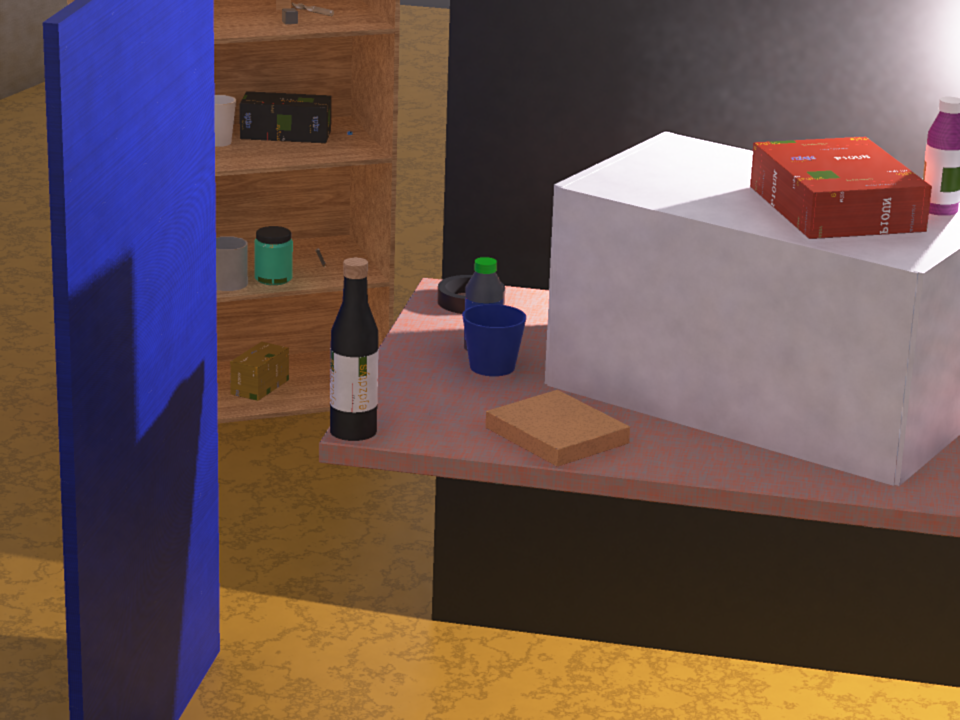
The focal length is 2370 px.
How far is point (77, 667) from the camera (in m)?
3.19
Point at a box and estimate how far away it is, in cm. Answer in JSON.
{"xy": [557, 427], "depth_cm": 300.6}
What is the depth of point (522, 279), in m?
3.73
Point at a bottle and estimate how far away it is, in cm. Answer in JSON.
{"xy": [944, 158], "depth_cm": 299.6}
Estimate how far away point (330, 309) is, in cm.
500.3
